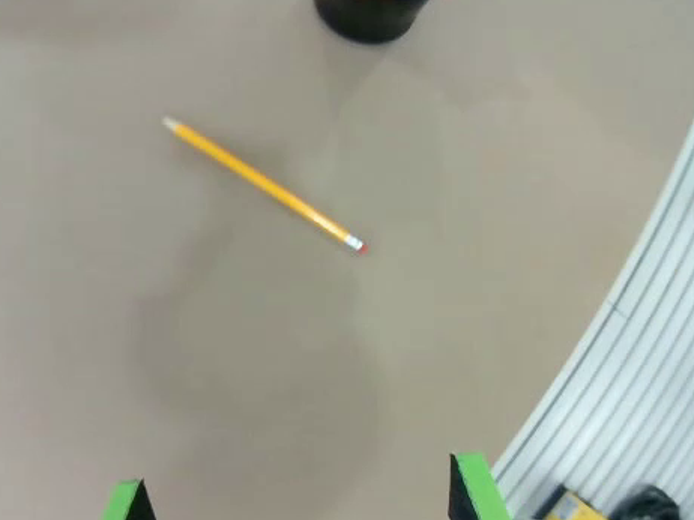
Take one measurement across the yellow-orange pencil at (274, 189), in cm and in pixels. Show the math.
Actual span ≈ 18.5 cm
Opposite edges: (163, 119), (366, 248)
Span in the image = √((366 − 163)² + (248 − 119)²) = 241 px
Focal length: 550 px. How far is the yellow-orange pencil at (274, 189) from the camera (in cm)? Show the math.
Distance = focal length × actual span / span in the image = 550 × 18.5 / 241 = 42.2 cm
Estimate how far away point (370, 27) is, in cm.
34.8
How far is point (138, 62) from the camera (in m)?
0.379
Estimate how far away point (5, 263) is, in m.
0.406
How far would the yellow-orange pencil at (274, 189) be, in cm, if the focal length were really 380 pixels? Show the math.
Distance = focal length × actual span / span in the image = 380 × 18.5 / 241 = 29.2 cm
